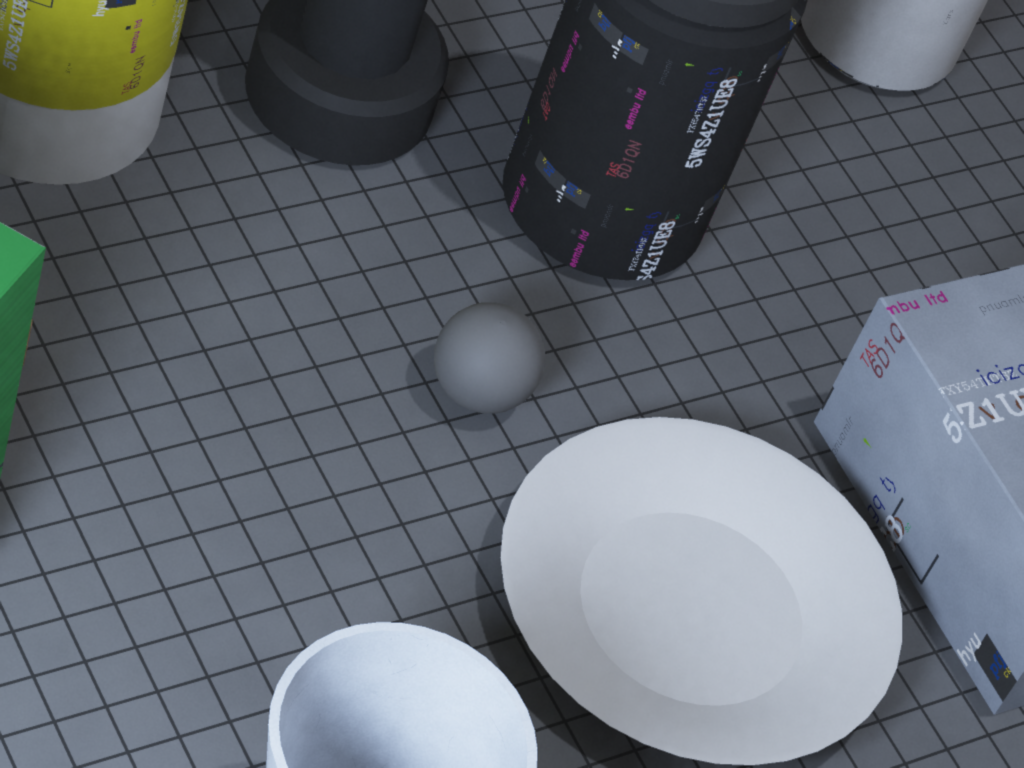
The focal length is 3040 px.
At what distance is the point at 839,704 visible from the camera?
1034 millimetres

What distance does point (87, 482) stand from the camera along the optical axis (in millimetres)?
1033

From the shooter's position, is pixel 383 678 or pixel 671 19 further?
pixel 671 19

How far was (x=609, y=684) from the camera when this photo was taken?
1.020m

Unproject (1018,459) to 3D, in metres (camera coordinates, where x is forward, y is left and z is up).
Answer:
(1.042, -0.174, -0.026)

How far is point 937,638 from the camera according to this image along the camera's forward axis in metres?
1.082

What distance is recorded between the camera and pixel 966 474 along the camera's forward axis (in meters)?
1.050

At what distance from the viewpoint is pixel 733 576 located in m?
1.071

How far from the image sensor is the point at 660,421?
42.85 inches

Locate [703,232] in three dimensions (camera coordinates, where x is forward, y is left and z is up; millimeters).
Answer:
(1152, -73, 57)

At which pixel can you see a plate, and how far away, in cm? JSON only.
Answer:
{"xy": [701, 591], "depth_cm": 106.3}

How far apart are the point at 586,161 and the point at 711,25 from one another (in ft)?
0.272

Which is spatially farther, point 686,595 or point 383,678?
point 686,595

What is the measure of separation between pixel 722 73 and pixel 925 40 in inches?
7.58

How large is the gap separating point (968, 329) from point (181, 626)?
0.297 meters

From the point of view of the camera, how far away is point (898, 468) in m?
1.087

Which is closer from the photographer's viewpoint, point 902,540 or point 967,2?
point 902,540

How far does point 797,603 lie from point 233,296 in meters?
0.231
